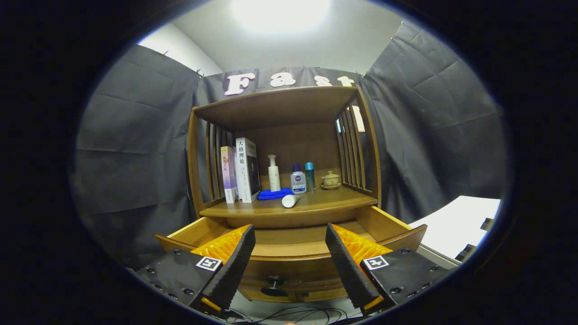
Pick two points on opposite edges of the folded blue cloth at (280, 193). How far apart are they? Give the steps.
Real size ≈ 12.7 cm
Opposite edges: (259, 195), (292, 192)
Apparent size = sqrt((292 - 259)^2 + (195 - 192)^2) = 33 px
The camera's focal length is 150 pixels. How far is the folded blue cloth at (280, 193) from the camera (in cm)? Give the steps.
Distance = focal length * real size / apparent size = 150 * 12.7 / 33 = 57.7 cm
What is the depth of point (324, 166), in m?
0.69
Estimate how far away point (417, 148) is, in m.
0.73
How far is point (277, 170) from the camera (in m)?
0.61
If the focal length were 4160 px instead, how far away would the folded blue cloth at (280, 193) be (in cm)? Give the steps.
Distance = focal length * real size / apparent size = 4160 * 12.7 / 33 = 1601.0 cm
